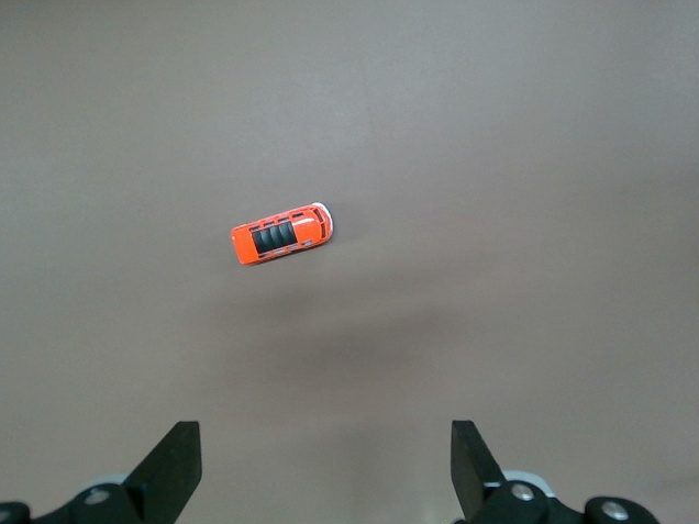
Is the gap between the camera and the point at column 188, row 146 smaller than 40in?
yes

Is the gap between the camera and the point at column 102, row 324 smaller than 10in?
no

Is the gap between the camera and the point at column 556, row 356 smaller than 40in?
yes

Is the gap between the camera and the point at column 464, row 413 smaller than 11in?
no

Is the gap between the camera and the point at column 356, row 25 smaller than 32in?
yes

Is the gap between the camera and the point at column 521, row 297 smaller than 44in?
yes

